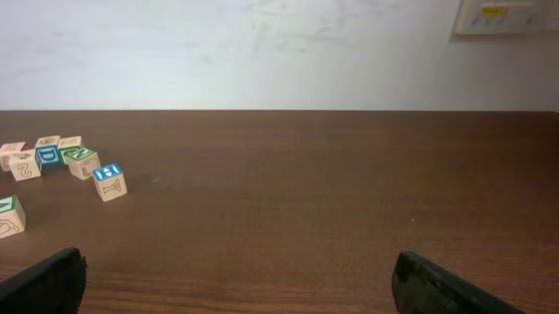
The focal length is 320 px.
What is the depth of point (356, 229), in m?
0.346
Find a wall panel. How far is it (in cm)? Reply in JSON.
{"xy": [509, 0], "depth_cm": 50.3}
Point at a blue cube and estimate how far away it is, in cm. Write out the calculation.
Position in the image: (109, 180)
Edges: (104, 165), (115, 197)
Apparent size = √((115 - 104)² + (197 - 165)²) = 34 px
Actual size ≈ 4.2 cm
Distance = focal length × actual size / apparent size = 320 × 4.2 / 34 = 39.5 cm
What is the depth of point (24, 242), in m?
0.335
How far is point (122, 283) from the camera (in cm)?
29.0
